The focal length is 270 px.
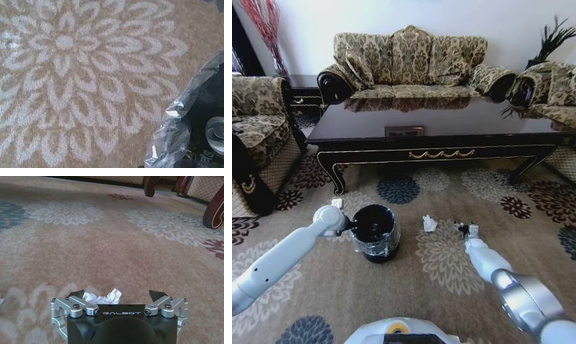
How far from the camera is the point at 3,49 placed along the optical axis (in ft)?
1.656

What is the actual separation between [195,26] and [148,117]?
21.8 cm

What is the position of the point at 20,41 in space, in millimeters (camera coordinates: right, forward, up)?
(-163, 512, 75)

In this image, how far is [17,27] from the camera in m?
0.524

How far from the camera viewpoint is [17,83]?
0.478m

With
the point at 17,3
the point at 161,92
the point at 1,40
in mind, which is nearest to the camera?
the point at 161,92

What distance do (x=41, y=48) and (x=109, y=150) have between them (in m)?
0.224

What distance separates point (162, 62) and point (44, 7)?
9.88 inches

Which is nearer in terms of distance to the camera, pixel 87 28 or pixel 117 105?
pixel 117 105

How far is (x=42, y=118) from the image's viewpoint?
0.453m

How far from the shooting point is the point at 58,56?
501mm

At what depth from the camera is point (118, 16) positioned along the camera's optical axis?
1.776ft

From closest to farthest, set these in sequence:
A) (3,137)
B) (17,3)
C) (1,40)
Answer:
(3,137) → (1,40) → (17,3)

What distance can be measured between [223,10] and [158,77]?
8.57 inches

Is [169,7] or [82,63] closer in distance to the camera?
[82,63]

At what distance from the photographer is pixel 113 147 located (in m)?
0.434

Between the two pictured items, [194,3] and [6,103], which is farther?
[194,3]

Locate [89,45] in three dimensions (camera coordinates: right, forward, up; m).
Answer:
(-0.040, 0.513, 0.071)

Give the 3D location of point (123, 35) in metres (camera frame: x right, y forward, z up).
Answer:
(0.023, 0.524, 0.091)

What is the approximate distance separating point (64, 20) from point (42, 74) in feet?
0.386

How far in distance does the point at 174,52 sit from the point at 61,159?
28.2 centimetres

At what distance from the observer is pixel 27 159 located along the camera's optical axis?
1.392ft

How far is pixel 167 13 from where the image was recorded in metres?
0.549
